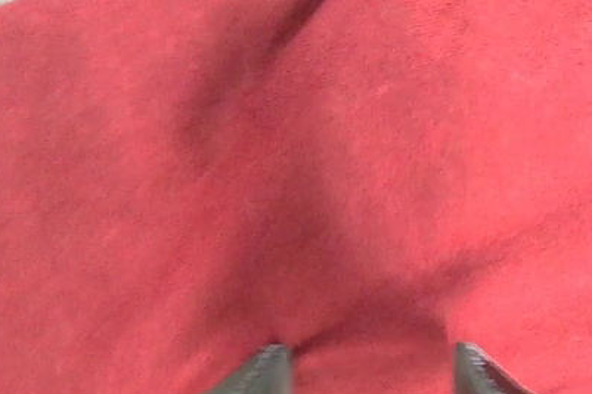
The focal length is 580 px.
Prompt: Check whether the cloth seen at <365, 149> sits less than 4 cm away from the jaw tips. True or false?
Response: False

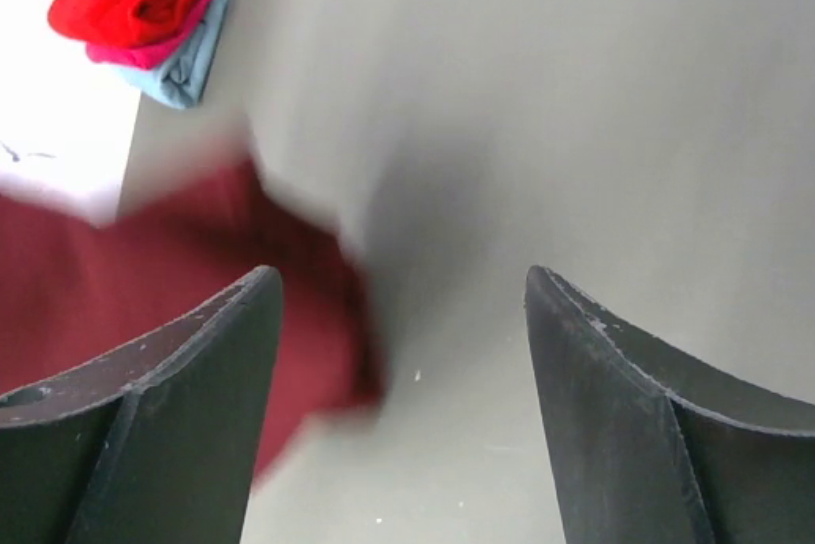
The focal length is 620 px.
Prompt: Check whether the maroon cloth seen at <27, 292> sits less than 52 cm away from the jaw tips. True or false?
Response: True

